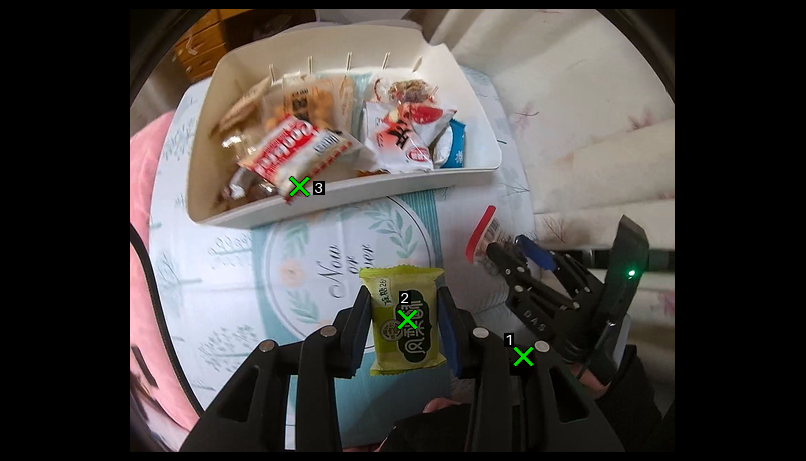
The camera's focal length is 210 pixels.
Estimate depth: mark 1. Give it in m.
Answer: 0.063 m
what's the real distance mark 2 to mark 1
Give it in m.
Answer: 0.064 m
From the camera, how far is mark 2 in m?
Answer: 0.108 m
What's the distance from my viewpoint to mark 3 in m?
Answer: 0.131 m
